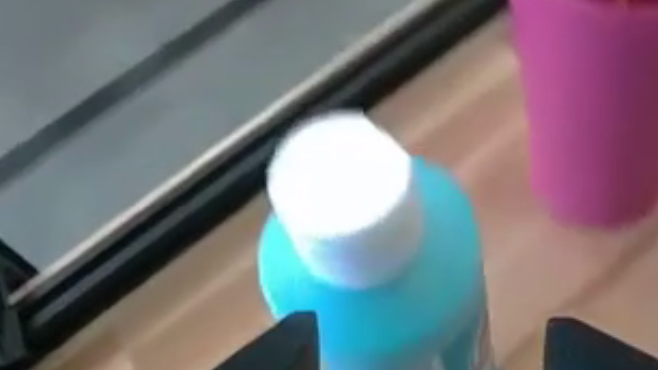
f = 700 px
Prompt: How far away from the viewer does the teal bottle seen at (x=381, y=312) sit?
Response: about 14.1 cm

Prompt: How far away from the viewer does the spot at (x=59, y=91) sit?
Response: about 170.1 cm

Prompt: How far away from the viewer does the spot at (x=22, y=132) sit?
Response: about 165.5 cm

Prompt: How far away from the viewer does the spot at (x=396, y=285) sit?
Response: about 13.9 cm

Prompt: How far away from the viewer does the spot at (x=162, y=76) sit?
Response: about 164.3 cm

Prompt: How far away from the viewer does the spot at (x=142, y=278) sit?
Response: about 32.2 cm

